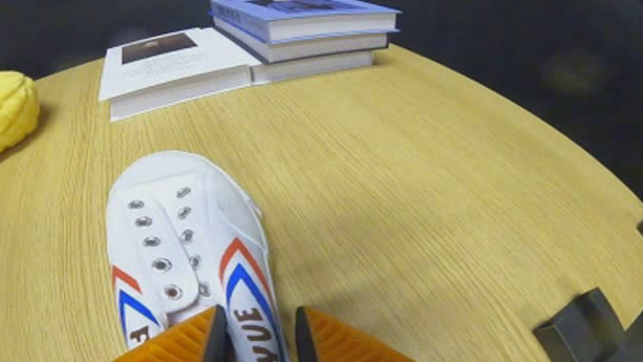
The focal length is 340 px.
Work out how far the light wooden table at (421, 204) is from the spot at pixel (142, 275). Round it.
I'd say 18 cm.
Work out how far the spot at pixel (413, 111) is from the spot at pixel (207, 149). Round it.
I'd say 20 cm.
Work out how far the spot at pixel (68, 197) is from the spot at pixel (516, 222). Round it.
I'd say 36 cm.
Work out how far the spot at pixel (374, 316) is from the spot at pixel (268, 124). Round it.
I'd say 21 cm.
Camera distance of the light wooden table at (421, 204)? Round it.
Its depth is about 23 cm.
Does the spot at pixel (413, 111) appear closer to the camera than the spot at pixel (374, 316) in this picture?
no
